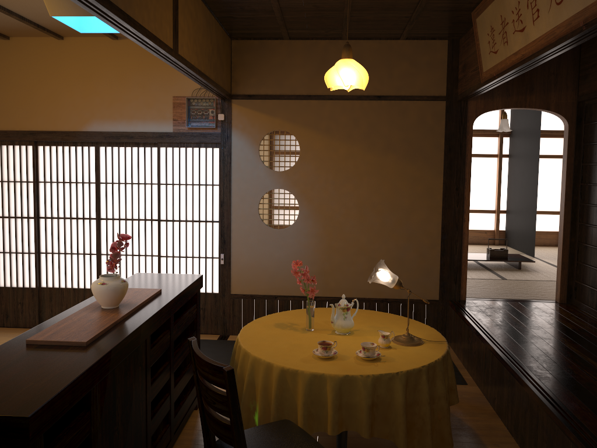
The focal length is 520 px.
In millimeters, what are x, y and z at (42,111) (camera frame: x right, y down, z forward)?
(-2657, -1017, 5371)

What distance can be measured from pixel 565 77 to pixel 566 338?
2.53m

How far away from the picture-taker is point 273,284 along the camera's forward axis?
536 centimetres

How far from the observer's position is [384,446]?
3.27 metres

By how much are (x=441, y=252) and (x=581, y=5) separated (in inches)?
120

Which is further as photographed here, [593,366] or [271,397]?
[593,366]

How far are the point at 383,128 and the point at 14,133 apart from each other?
382 cm

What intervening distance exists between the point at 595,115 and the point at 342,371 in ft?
12.3

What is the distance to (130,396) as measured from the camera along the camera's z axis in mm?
2459

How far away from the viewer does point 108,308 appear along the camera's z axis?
2730mm

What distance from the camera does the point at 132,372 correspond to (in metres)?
2.48

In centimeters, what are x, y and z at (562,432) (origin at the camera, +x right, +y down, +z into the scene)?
(138, 117, 270)

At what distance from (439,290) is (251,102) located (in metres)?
2.69

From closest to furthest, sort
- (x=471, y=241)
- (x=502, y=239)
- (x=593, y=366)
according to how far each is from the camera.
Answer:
(x=593, y=366) → (x=502, y=239) → (x=471, y=241)

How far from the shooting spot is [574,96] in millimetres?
5042

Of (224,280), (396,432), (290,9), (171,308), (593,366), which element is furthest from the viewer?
(224,280)

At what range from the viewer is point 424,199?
5.20 metres

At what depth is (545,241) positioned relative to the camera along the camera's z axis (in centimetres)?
930

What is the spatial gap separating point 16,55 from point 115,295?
3864 mm

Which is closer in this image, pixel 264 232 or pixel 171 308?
pixel 171 308

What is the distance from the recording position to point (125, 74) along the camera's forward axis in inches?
208

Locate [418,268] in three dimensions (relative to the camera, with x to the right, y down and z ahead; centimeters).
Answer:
(122, 61, 526)

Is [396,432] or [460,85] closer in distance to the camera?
[396,432]
